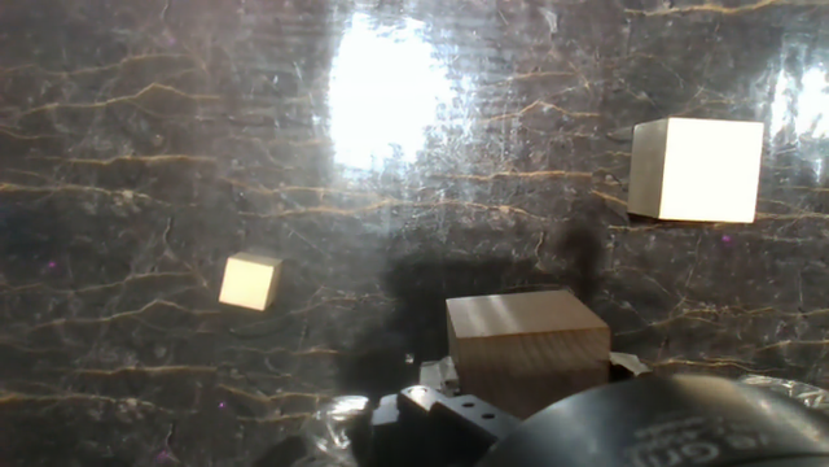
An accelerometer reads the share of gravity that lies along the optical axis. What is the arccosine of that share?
6 deg
